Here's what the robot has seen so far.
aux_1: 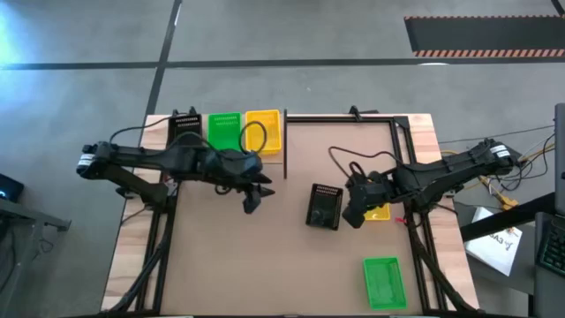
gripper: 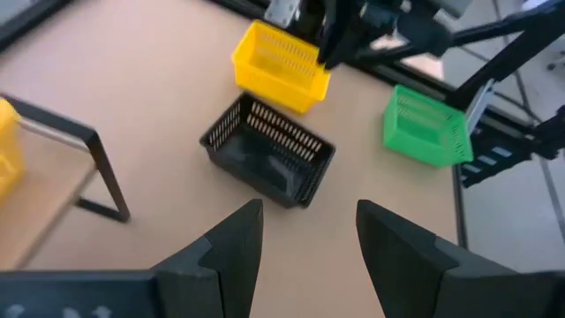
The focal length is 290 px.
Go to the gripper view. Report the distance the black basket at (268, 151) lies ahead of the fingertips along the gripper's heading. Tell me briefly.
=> Roughly 321 millimeters.
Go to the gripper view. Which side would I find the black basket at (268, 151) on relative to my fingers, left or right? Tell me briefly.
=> Looks like left.
